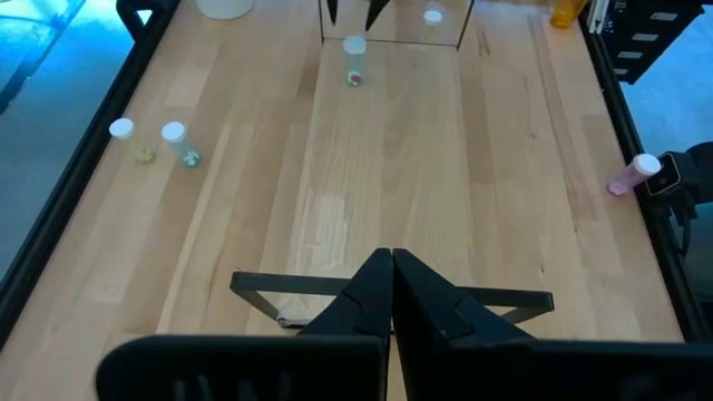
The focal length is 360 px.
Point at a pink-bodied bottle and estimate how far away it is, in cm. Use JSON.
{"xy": [644, 166], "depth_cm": 41.9}
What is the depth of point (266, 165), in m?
0.475
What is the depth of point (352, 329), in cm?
6.0
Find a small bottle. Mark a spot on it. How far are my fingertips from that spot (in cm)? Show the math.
Where the fingertips would meet: at (393, 267), depth ≈ 11.0 cm
Small bottle: at (174, 128), depth ≈ 42.2 cm
Ahead = object depth - fingertip depth = 42.2 - 11.0 = 31.2 cm
Right of the fingertips ≈ -22.8 cm
Down from the fingertips ≈ -10.8 cm
Distance = √(ahead² + right² + down²) = √(31.2² + (-22.8)² + (-10.8)²) = 40.1 cm
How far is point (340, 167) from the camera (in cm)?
42.5
